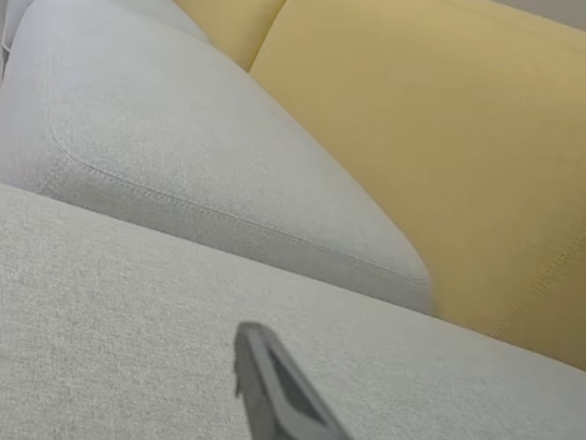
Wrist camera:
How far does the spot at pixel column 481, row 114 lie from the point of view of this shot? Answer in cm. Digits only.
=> 99.5
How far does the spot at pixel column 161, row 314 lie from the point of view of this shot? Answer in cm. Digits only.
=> 33.6
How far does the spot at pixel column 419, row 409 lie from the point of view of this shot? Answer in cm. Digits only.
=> 39.2
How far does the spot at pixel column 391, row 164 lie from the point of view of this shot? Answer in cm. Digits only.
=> 110.8
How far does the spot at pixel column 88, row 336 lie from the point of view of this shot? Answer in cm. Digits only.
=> 28.2
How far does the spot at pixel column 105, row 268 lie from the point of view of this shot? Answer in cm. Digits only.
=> 35.7
